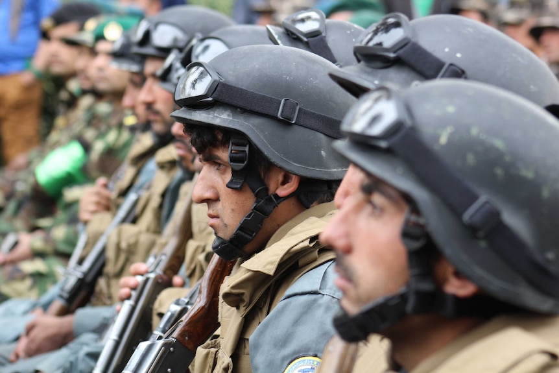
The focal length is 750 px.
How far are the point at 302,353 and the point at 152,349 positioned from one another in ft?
2.54

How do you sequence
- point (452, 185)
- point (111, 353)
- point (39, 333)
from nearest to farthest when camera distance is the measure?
point (452, 185), point (111, 353), point (39, 333)

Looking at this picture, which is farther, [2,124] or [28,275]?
[2,124]

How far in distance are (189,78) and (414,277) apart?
1723 millimetres

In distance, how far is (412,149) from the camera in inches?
70.4

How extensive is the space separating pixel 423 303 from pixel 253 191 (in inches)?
54.3

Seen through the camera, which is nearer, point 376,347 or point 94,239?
point 376,347

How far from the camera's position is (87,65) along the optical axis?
27.8 ft

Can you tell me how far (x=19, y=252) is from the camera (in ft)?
22.2

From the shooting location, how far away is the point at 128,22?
8.31 meters

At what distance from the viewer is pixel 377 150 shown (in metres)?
1.88

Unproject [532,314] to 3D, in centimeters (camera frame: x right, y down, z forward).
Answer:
(63, 32, 187)

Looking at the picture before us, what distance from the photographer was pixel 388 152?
1.85 metres

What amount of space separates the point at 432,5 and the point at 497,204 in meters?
7.54

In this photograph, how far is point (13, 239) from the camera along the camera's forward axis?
6969 millimetres

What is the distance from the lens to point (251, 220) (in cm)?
309

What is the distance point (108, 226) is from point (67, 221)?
104 cm

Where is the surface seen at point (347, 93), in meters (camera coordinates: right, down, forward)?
(0.30, -0.40, 3.28)

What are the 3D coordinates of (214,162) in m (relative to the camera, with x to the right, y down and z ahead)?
(-0.27, -0.10, 3.18)

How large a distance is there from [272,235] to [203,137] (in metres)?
0.50

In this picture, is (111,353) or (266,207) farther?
(111,353)

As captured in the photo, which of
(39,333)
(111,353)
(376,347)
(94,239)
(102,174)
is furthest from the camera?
(102,174)

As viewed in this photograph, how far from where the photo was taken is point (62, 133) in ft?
28.9
